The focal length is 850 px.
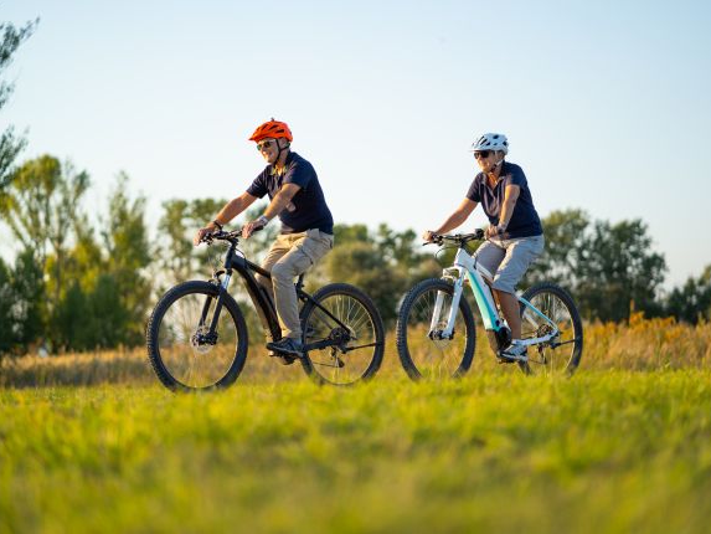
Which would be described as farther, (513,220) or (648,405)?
(513,220)

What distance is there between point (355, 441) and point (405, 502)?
1109 mm

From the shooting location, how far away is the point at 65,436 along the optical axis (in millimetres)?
4419

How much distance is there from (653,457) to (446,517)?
156 cm

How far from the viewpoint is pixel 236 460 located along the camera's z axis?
12.4 feet

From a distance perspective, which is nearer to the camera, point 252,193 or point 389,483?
point 389,483

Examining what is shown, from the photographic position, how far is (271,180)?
7807 mm

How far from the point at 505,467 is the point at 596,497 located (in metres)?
0.53

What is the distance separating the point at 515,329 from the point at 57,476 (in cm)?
548

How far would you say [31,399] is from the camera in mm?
7221

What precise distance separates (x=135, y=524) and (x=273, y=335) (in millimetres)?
4724

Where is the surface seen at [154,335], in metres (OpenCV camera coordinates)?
(-1.61, 0.55, 6.80)

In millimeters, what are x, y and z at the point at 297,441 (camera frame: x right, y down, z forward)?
(-283, 846, 4132)

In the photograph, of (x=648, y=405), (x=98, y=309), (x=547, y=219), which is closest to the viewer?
(x=648, y=405)

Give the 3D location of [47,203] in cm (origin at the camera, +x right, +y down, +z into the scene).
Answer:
(-1474, -306, 4075)

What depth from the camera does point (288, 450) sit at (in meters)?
3.84

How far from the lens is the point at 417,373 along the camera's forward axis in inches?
295

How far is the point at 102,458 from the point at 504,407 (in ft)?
7.00

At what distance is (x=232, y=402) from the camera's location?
4975 millimetres

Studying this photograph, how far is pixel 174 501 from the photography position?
3.15 m

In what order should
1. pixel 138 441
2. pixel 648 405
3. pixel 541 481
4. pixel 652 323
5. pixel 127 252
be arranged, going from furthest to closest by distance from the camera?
pixel 127 252, pixel 652 323, pixel 648 405, pixel 138 441, pixel 541 481

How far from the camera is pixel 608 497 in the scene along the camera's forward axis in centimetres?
317

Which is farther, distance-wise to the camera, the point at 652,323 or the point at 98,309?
the point at 98,309
